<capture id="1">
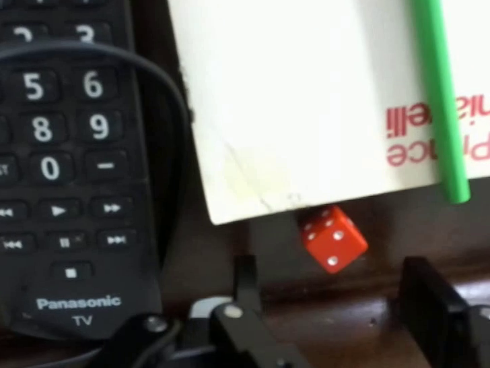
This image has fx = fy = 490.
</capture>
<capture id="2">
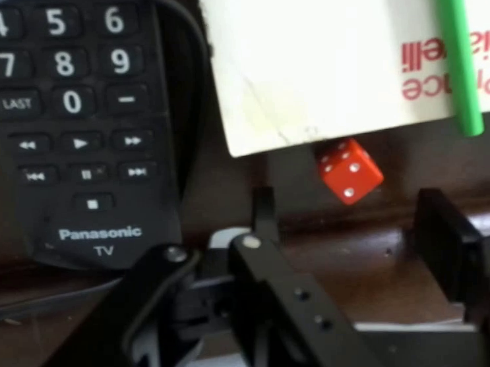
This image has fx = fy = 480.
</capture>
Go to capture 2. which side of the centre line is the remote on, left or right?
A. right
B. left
B.
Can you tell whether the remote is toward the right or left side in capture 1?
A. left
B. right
A.
